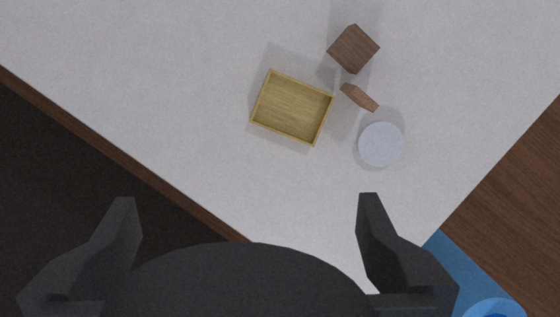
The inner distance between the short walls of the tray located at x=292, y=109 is 6.9 cm.
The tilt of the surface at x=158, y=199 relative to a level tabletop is 90 degrees.
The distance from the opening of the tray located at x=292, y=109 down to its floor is 1.4 cm.
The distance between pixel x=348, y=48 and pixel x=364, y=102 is 5.7 cm.
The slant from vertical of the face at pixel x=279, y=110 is 90 degrees.
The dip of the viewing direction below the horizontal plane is 76 degrees.
